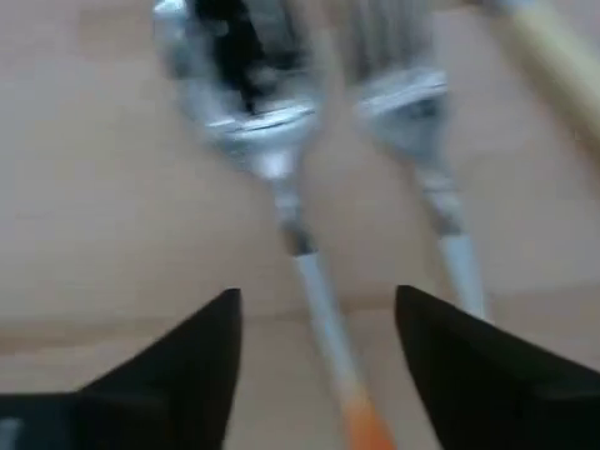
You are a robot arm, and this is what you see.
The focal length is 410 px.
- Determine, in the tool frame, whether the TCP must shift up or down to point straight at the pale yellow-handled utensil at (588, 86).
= up
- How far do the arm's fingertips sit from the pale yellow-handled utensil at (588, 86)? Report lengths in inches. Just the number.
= 4.6
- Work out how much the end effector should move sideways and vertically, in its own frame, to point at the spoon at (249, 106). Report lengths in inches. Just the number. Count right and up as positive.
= -0.7, 1.9
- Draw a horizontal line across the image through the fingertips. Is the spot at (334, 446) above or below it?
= below
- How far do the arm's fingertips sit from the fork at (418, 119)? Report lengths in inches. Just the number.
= 2.7
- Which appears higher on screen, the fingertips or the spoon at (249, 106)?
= the spoon at (249, 106)
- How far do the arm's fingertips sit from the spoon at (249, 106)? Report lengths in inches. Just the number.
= 2.4
